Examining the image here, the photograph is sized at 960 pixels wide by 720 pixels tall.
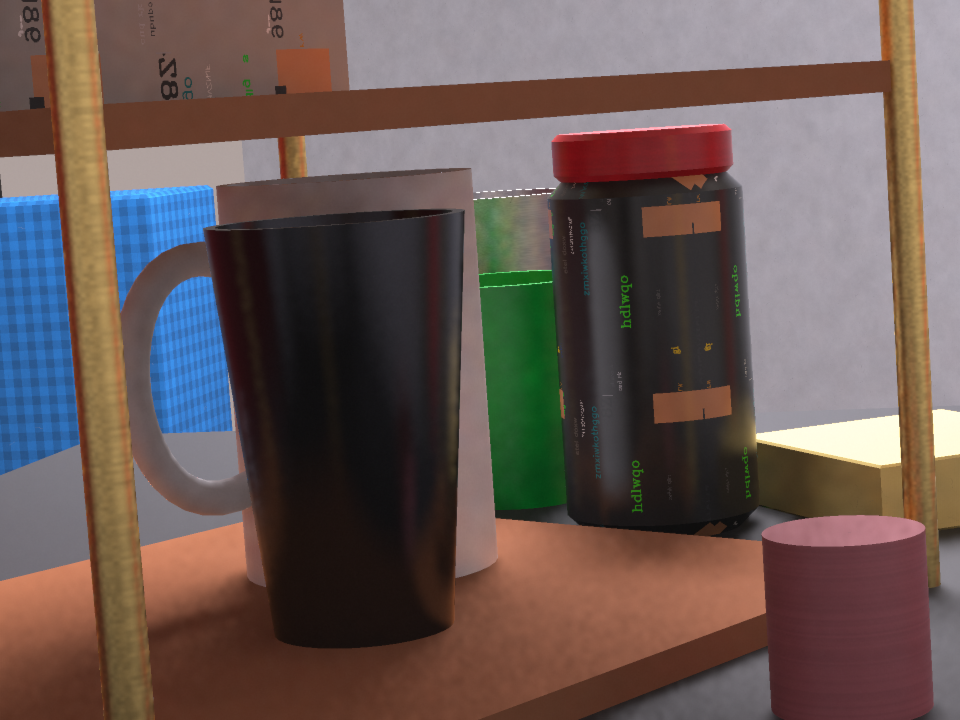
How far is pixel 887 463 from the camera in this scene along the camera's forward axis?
707mm

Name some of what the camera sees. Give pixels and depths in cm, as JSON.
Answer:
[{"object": "cup", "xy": [348, 415], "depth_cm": 56.1}, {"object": "jar", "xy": [653, 330], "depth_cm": 71.5}]

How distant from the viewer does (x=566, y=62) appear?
17.795 feet

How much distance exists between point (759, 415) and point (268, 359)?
46.4 cm

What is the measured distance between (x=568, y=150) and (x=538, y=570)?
14.4 centimetres

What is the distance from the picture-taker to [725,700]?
0.53 m

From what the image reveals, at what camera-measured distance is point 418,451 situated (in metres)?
0.57

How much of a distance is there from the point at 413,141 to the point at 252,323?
5.29 metres

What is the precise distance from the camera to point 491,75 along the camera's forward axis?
5604mm

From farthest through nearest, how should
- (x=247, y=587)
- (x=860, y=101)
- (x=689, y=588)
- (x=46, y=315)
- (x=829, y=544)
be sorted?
(x=860, y=101) → (x=46, y=315) → (x=247, y=587) → (x=689, y=588) → (x=829, y=544)

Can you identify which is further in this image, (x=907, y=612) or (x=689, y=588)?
(x=689, y=588)

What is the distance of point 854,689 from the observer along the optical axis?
0.50 metres

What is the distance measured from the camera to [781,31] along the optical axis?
4968 millimetres

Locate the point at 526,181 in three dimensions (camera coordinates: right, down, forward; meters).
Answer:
(0.112, -0.430, 5.565)

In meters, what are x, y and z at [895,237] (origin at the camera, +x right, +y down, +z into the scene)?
(0.113, -0.033, 0.627)

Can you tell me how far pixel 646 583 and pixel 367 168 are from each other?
211.68 inches

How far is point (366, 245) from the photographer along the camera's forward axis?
554 mm

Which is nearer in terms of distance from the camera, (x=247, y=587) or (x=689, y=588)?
(x=689, y=588)
